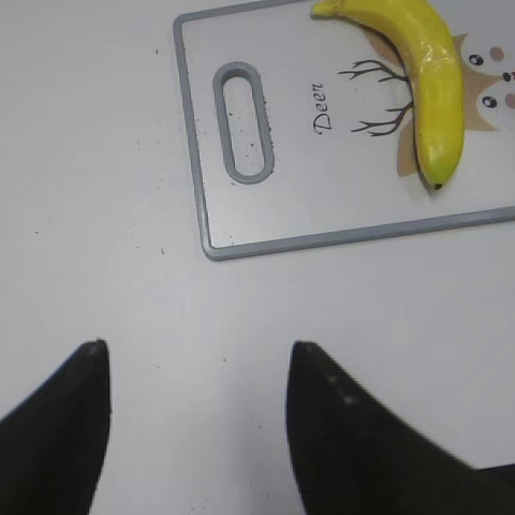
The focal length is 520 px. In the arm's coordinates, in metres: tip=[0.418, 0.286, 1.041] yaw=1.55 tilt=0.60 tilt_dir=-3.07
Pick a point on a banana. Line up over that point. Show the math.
Banana: at (417, 32)
Spot straight below the gripper: (215, 375)
Offset right in the picture ≈ 0.158 m
Offset up in the picture ≈ 0.261 m
Picture right, in the arm's axes = (cos(yaw), sin(yaw)) = (cos(1.55), sin(1.55)) = (0.021, 1.000)
Picture up, in the arm's axes = (-sin(yaw), cos(yaw)) = (-1.000, 0.021)
Move = offset right × picture right + offset up × picture up = 0.158 × (0.021, 1.000) + 0.261 × (-1.000, 0.021) = (-0.258, 0.163) m
New position = tip + move = (0.418, 0.286) + (-0.258, 0.163) = (0.160, 0.449) m
Distance to move = √((-0.258)² + 0.163²) = 0.305 m
Lined up already (within 0.02 m)? 0.305 ≥ 0.02, so no
